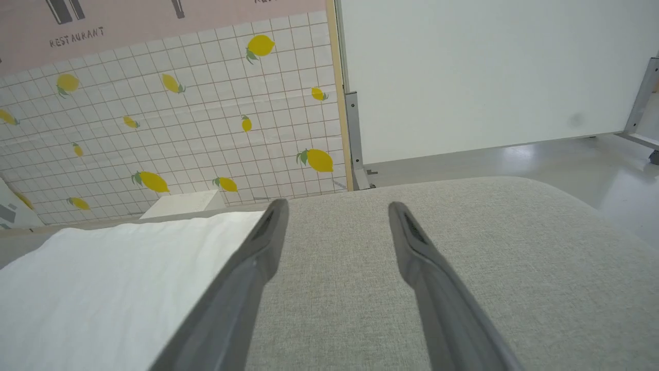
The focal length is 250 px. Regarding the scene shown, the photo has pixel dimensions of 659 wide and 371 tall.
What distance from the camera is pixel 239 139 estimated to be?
0.82 meters

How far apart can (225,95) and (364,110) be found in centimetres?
48.2

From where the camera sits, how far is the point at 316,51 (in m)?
0.69

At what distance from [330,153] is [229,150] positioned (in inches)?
13.20

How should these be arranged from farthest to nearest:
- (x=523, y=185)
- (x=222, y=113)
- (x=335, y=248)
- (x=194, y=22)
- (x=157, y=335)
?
1. (x=222, y=113)
2. (x=194, y=22)
3. (x=523, y=185)
4. (x=335, y=248)
5. (x=157, y=335)

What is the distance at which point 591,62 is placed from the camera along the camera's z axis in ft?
2.83

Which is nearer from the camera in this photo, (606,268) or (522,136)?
(606,268)

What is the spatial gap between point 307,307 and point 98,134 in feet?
3.24

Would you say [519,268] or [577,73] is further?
[577,73]

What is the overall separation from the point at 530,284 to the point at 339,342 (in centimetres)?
16.0

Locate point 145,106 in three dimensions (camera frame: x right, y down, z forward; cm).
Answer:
(-56.0, -24.1, 76.1)

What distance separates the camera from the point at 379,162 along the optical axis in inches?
42.21

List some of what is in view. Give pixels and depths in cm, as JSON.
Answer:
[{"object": "white panel", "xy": [489, 71], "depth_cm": 88.3}, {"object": "lemon-patterned tiled wall", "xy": [180, 113], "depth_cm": 77.4}]

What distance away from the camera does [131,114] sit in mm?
773

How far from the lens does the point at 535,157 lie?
106.6cm

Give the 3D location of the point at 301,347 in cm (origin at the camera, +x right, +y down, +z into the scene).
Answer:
(-1.9, 11.3, 17.4)

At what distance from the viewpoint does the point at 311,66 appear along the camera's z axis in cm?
70.8

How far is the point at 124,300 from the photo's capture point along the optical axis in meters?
0.23
